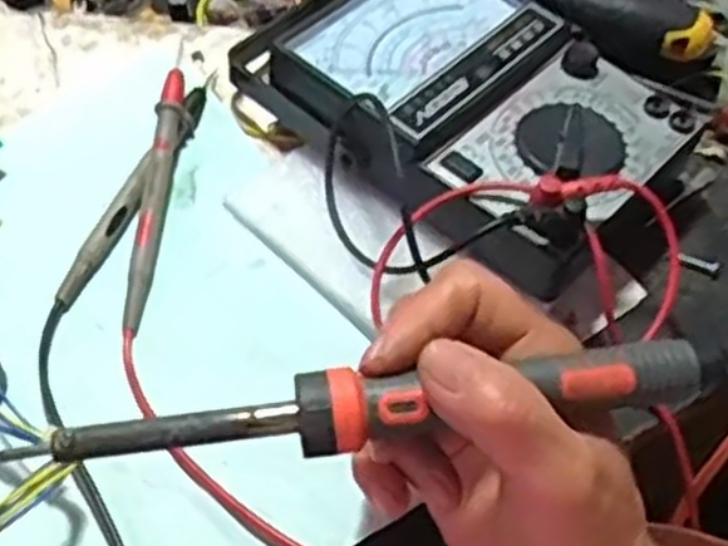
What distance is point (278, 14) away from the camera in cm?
50.7

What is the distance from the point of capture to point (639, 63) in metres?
0.48

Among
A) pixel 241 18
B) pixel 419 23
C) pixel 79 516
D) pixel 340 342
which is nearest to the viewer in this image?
pixel 79 516

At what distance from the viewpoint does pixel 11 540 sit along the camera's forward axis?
34.2 cm

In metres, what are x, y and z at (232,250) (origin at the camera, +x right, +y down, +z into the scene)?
(-0.057, -0.010, 0.421)

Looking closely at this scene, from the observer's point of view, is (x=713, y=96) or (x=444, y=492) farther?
(x=713, y=96)

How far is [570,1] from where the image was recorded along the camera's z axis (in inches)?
18.66

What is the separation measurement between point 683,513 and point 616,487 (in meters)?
0.13

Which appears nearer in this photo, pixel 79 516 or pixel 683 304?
pixel 79 516

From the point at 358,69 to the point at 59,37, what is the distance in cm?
15.6

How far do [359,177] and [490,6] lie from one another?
10.5 centimetres

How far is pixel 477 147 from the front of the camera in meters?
0.41

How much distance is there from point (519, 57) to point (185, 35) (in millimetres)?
167

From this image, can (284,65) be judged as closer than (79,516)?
No

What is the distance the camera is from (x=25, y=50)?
0.47 metres

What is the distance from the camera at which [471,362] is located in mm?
280

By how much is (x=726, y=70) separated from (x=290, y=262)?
0.25 m

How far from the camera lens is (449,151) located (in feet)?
1.34

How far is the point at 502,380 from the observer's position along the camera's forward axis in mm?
280

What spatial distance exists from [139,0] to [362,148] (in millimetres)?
174

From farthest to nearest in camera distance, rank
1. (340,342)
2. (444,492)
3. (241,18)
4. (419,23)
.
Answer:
(241,18) > (419,23) > (340,342) > (444,492)

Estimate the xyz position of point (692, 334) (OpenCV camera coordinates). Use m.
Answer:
(0.139, 0.026, 0.418)

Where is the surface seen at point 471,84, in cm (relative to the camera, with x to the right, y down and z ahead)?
(4.6, -8.1, 42.3)
